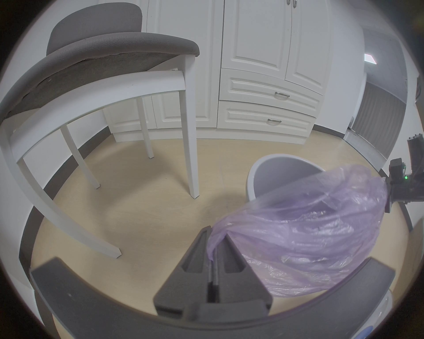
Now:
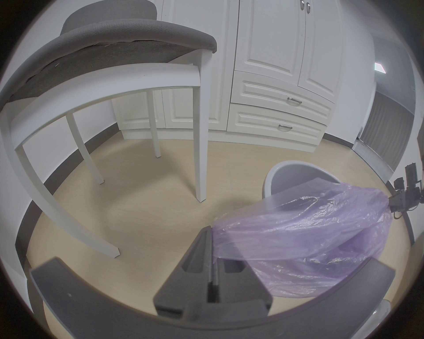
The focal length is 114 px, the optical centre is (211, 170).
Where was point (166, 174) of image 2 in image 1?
[160, 174]
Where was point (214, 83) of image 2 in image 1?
[201, 81]
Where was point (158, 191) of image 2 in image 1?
[153, 191]
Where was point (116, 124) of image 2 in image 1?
[107, 128]
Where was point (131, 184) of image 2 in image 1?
[127, 186]
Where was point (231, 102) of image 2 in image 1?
[220, 99]
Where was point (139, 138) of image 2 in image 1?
[130, 140]
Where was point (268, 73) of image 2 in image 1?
[255, 69]
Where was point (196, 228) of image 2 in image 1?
[191, 223]
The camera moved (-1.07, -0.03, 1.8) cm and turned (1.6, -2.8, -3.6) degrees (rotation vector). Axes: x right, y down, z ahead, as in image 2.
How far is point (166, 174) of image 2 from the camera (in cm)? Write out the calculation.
Match in image 1: (160, 174)
Lens distortion: small
With the camera's turn undone = (160, 174) rotated by (-1.6, 2.8, 3.6) degrees = (166, 174)
Parallax in x = 166 - 166 = 0 px, too small to triangulate
Depth by eye ~ 49.7 cm
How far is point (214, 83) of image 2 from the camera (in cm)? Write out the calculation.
Match in image 1: (201, 81)
Lens distortion: too large to triangulate
Depth by eye ~ 52.9 cm
